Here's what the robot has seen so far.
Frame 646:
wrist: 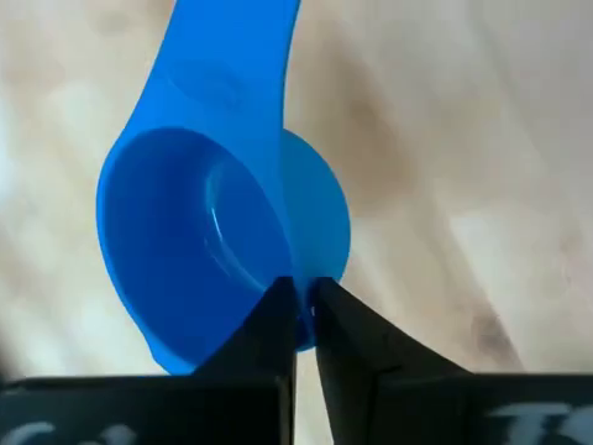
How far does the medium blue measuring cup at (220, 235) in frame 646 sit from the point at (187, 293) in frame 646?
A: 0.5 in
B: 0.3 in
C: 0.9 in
C
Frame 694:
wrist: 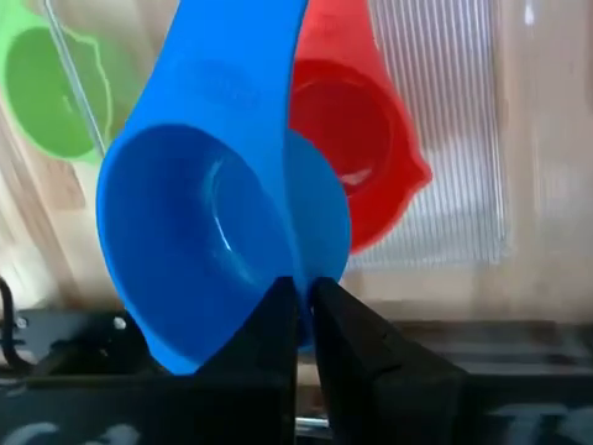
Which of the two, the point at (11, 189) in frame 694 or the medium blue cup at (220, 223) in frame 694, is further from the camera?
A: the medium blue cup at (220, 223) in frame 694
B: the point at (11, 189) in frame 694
B
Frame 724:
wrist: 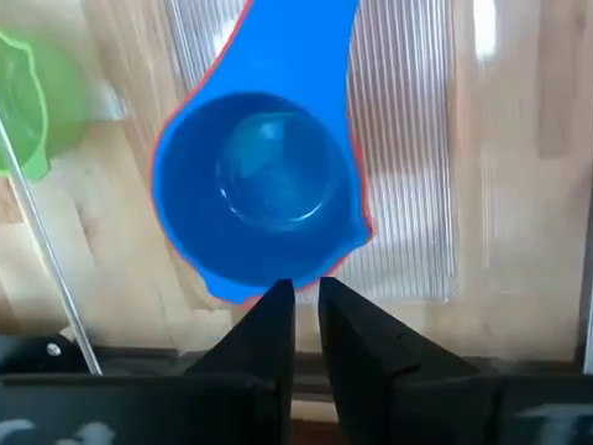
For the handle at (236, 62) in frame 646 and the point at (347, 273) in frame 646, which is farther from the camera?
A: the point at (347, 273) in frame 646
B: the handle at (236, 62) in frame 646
A
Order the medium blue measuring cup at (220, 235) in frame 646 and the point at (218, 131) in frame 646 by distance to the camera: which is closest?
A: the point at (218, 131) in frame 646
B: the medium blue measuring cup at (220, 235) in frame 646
A
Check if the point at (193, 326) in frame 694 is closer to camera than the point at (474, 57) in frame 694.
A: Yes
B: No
A
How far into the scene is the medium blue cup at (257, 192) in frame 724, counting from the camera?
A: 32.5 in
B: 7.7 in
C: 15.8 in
B
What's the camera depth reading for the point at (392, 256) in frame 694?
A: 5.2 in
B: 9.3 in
B
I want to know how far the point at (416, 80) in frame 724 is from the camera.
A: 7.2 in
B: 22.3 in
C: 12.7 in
A
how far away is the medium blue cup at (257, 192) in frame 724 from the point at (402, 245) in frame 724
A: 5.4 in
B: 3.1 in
B
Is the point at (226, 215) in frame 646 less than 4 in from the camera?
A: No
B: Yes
A
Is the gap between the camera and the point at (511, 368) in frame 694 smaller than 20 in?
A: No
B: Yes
B
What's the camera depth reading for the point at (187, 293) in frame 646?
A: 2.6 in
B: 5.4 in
B
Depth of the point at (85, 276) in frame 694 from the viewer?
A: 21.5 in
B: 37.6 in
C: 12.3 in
C
